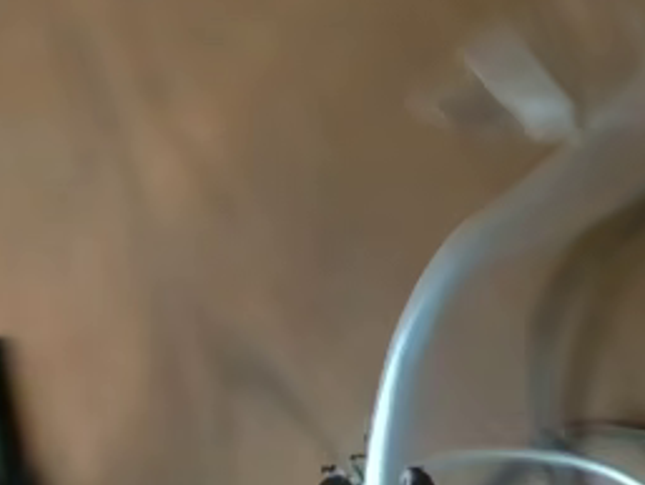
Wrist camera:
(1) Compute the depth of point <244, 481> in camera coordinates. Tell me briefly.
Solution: It's about 15 inches away.
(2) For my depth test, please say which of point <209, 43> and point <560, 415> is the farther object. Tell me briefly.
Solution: Point <209, 43> is further.
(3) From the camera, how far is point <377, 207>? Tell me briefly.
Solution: About 14 inches.
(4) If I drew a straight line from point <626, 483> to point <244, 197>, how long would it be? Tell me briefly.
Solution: ~9 inches
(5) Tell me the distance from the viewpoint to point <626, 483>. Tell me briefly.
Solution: 10 inches or so.
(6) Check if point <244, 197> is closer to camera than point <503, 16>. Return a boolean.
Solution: false
